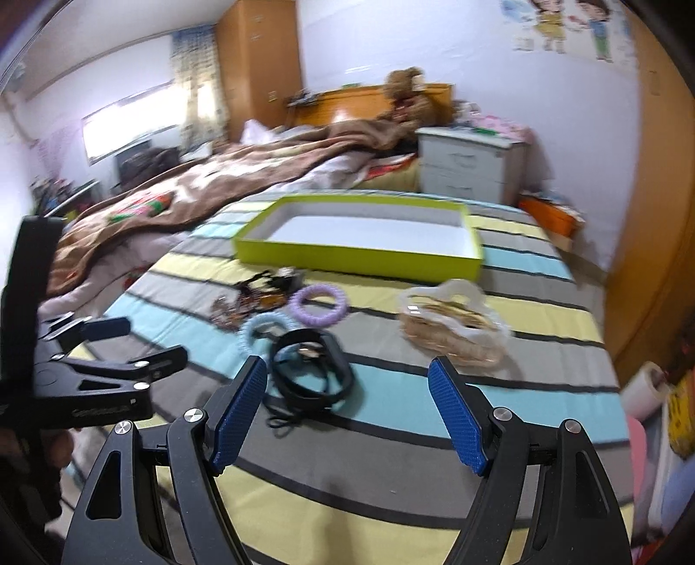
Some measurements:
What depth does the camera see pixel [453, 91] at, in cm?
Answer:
~109.1 centimetres
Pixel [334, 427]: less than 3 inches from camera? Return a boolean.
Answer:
false
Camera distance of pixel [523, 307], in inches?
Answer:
~8.6 inches
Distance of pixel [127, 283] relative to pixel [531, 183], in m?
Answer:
~1.709 metres
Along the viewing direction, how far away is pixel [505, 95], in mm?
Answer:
~905 millimetres
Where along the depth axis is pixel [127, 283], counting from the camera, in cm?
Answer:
~54.1 centimetres
